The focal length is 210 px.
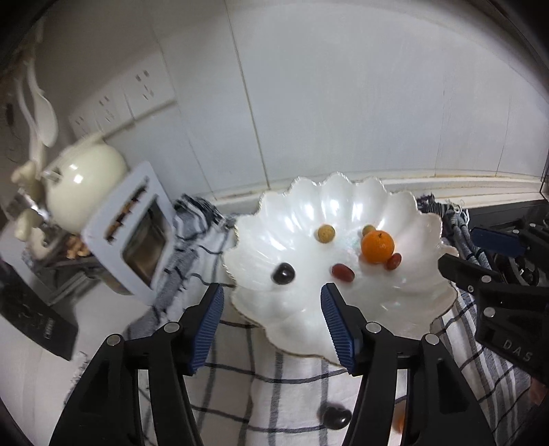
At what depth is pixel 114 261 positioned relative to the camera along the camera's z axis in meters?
0.208

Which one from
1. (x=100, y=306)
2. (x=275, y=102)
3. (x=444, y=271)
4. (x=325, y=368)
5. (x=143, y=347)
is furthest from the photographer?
(x=100, y=306)

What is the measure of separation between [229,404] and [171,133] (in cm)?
39.2

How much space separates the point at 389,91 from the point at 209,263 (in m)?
0.400

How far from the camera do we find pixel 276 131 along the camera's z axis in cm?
29.7

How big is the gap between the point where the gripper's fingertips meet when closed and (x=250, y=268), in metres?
0.130

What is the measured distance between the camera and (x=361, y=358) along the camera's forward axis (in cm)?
6.3

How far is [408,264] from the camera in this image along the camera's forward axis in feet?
0.803

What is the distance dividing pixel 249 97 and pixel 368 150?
208 millimetres

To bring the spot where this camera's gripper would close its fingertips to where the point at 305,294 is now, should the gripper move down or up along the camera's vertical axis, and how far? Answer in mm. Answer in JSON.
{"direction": "down", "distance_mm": 43}

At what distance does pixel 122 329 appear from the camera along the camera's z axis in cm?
26.1

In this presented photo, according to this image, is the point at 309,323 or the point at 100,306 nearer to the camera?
the point at 309,323

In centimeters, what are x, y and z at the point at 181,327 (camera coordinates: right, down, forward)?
(-3.7, 3.8, 7.4)

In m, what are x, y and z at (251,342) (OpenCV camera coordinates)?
(-0.025, 0.131, 0.229)

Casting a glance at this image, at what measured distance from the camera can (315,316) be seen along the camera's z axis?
23.1 centimetres

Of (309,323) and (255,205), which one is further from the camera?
(255,205)

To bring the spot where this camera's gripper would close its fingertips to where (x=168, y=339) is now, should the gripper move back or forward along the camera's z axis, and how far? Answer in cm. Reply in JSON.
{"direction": "back", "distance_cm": 6.4}

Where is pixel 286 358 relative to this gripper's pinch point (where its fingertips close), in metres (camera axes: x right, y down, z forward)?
(0.016, 0.107, 0.077)

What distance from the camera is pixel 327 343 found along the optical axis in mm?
189

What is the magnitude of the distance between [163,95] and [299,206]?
28.2 cm

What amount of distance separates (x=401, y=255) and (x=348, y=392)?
18.9cm

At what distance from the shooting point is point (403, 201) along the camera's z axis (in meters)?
0.273

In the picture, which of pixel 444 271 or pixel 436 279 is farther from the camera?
pixel 436 279

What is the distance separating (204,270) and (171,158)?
203 mm

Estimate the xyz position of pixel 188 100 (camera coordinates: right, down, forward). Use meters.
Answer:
(-0.126, -0.200, 0.255)

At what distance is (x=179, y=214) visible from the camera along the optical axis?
0.354 m

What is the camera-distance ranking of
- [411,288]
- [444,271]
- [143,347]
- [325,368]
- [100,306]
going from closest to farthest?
[143,347]
[444,271]
[325,368]
[411,288]
[100,306]
